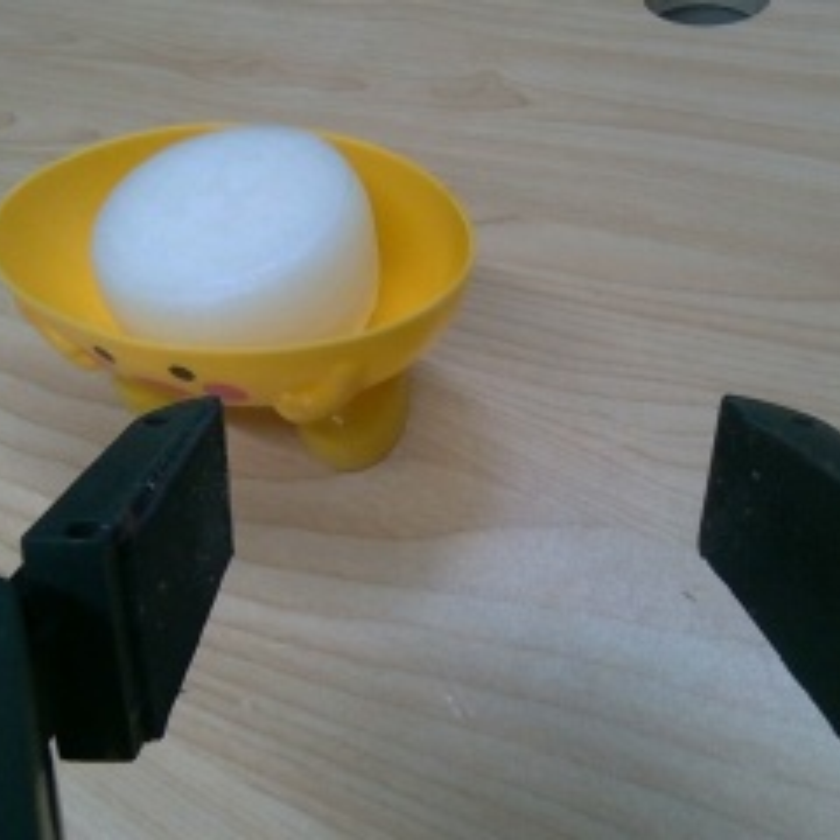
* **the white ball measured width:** 0.06 m
